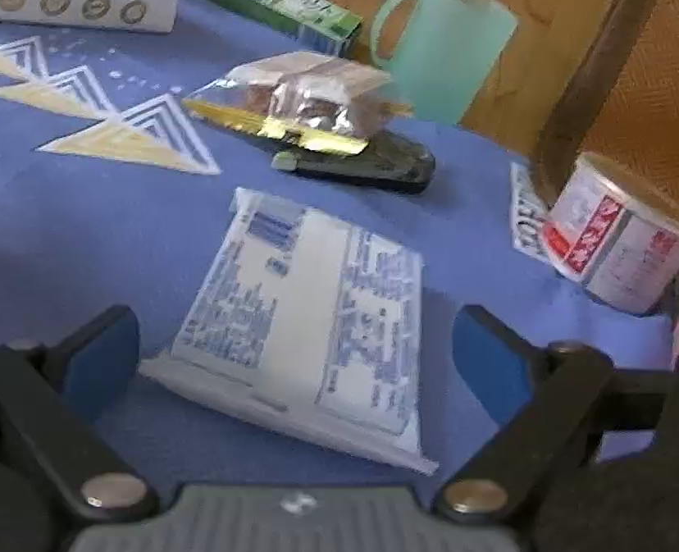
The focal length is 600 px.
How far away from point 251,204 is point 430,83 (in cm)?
26.0

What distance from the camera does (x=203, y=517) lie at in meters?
0.058

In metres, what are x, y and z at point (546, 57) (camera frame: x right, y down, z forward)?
(0.188, -0.188, 0.497)

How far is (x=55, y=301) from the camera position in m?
0.157

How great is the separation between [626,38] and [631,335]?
0.303 meters

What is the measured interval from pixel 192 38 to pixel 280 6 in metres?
0.134

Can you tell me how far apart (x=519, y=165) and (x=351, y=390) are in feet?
1.042

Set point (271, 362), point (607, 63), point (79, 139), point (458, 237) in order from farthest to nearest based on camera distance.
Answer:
point (607, 63) > point (458, 237) > point (79, 139) > point (271, 362)

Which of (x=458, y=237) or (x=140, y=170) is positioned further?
(x=458, y=237)

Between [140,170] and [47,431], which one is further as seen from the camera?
[140,170]

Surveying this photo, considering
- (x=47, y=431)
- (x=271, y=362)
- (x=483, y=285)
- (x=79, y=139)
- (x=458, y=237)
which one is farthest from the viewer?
(x=458, y=237)

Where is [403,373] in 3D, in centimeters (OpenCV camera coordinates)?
(2.1, 3.1, 19.4)

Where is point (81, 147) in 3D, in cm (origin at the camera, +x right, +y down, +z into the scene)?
(-10.0, -4.8, 21.8)

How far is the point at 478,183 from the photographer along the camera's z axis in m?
0.365

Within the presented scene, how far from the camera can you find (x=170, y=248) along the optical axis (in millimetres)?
196

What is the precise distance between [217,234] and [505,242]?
0.158 meters

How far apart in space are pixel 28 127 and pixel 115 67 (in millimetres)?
90

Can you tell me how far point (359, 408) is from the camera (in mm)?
174

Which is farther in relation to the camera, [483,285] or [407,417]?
[483,285]

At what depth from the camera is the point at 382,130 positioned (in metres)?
0.311

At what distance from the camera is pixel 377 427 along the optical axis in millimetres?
170

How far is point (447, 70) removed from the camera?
43.7 cm

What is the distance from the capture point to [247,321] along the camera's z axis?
0.609 feet
